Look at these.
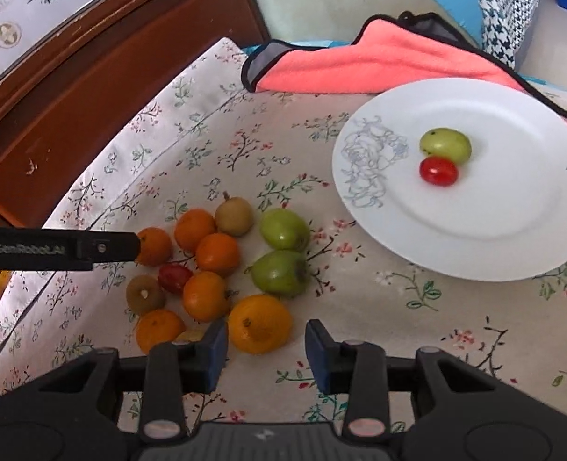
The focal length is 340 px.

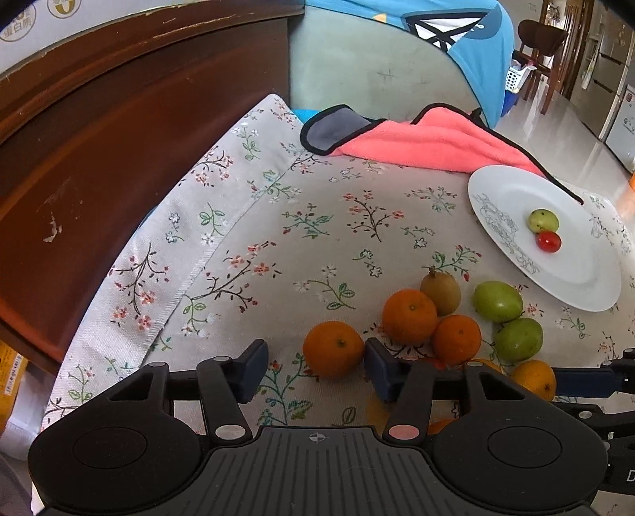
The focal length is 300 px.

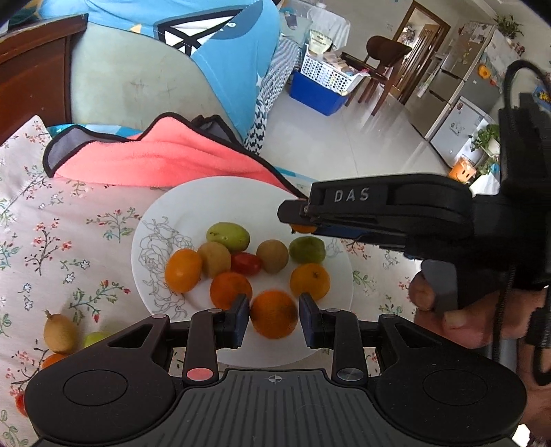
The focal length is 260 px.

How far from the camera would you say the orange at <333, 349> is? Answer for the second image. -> Around 14.1 cm.
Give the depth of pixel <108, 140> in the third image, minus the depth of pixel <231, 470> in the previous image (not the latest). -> 22.5 cm.
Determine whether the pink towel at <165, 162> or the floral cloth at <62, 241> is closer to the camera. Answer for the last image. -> The floral cloth.
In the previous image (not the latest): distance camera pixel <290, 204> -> Around 24.8 cm.
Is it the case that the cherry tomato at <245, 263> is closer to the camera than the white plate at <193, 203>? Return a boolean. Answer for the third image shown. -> True
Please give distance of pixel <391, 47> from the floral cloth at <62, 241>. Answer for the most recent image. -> Around 266.9 cm.
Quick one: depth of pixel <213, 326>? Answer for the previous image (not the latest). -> Around 17.7 cm.
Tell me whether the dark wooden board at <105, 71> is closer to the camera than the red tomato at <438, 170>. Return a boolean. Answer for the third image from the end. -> False
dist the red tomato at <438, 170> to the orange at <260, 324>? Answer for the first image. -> Around 14.7 cm.
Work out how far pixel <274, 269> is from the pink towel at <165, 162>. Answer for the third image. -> Around 16.6 cm.
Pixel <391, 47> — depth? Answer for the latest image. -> Around 172.1 cm.
